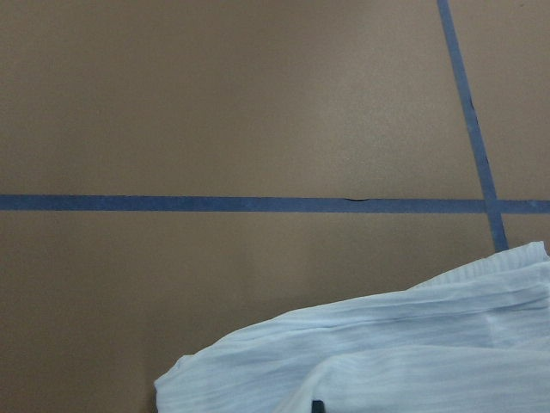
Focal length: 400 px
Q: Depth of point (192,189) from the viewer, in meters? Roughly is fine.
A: It's roughly 0.26 m from the lens.
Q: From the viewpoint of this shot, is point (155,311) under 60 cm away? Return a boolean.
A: true
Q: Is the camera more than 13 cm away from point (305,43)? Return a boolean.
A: true
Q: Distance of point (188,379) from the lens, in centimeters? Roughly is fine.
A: Looks like 21 cm.
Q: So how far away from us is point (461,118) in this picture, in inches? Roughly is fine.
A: Point (461,118) sits about 12 in away.
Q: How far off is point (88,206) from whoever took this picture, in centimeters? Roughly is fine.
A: The depth is 24 cm.
